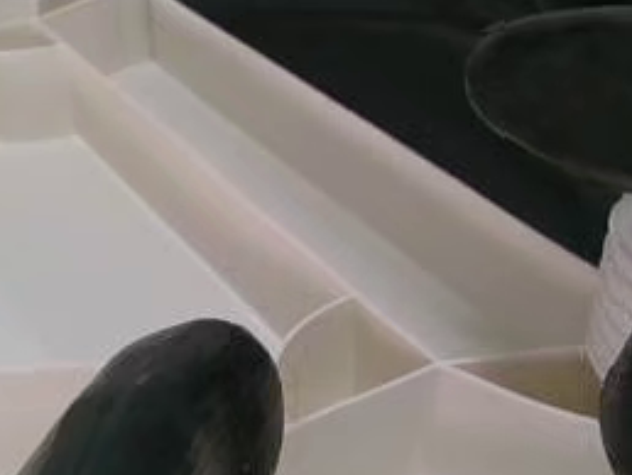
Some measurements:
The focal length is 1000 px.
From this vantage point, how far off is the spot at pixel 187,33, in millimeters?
376 millimeters
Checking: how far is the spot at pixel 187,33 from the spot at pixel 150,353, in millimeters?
301 millimeters
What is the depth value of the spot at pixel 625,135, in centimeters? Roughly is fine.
15 centimeters
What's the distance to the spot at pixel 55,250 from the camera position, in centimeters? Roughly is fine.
29 centimeters
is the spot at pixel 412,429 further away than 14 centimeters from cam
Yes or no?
yes
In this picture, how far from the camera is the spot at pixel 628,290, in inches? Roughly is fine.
7 inches
